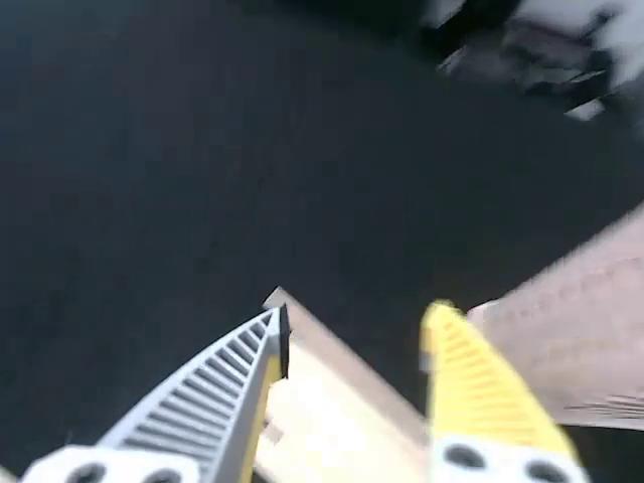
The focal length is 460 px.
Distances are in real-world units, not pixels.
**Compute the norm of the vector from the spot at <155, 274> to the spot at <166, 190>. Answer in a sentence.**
The distance is about 5.5 cm.

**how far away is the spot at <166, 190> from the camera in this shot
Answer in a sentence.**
That's 28.6 cm.

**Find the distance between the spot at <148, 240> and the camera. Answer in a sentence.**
The depth is 27.2 cm.

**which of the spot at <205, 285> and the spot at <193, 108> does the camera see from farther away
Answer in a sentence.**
The spot at <193, 108> sits farther back.

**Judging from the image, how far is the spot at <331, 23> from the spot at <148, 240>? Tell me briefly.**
Around 22.6 cm, point to point.

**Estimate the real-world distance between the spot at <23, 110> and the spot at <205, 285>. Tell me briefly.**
Approximately 16.2 cm.

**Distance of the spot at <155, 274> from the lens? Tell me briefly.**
26.6 cm.

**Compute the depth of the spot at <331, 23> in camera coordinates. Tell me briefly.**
Roughly 36.6 cm.

